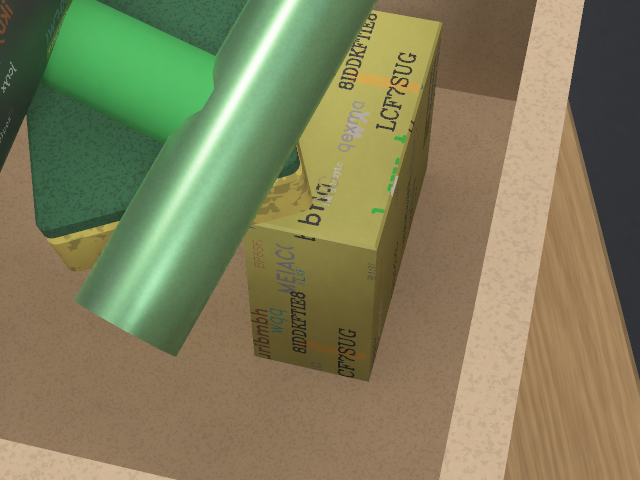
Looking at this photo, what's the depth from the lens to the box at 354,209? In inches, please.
12.3 inches.
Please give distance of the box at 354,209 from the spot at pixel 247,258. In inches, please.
1.3 inches.
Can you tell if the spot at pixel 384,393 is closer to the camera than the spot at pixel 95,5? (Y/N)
N.
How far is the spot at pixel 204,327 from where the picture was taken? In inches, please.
14.6 inches.
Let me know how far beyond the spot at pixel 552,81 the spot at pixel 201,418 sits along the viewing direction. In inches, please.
5.8 inches.
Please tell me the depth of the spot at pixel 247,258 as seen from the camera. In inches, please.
12.7 inches.
